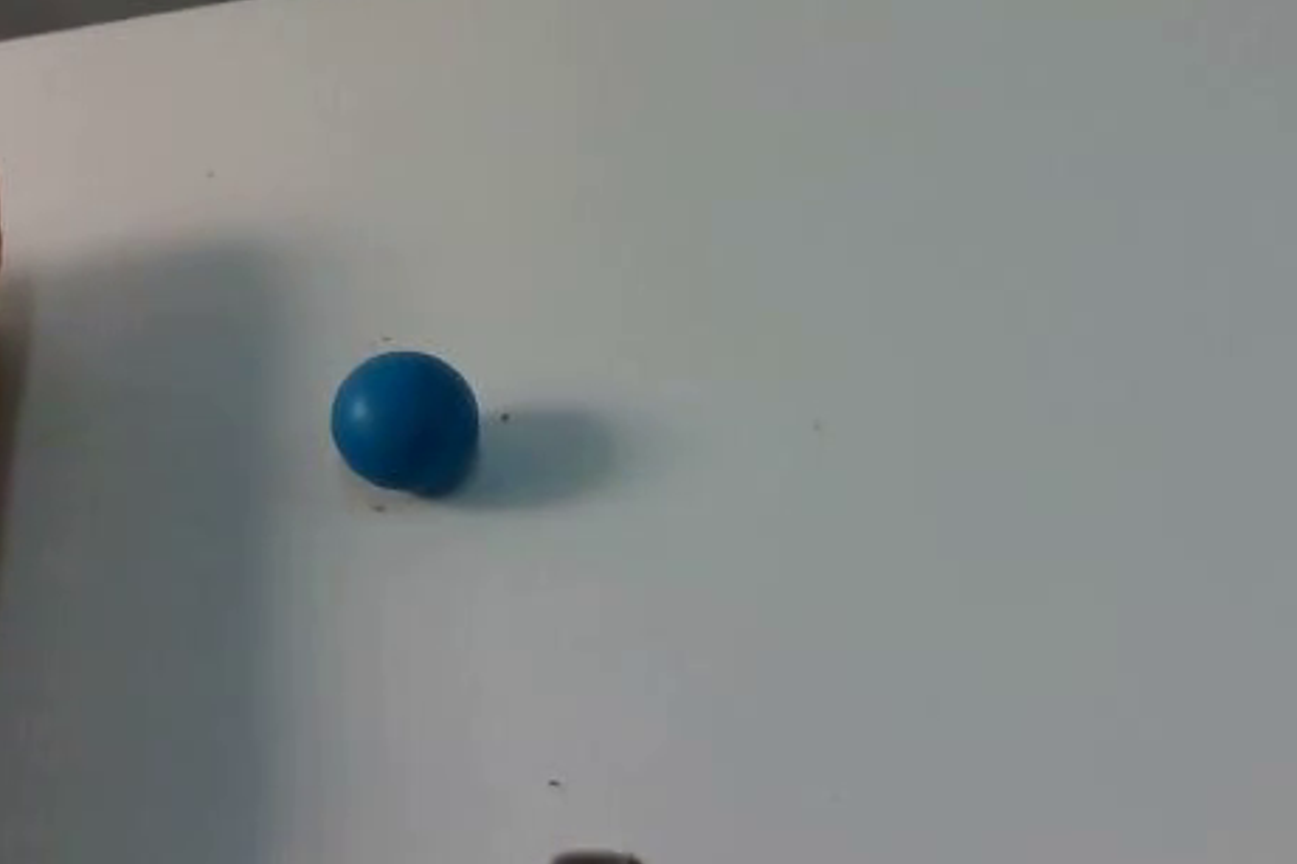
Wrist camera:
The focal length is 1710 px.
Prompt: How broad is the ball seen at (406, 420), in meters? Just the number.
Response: 0.043

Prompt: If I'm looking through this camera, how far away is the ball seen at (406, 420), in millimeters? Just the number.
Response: 491

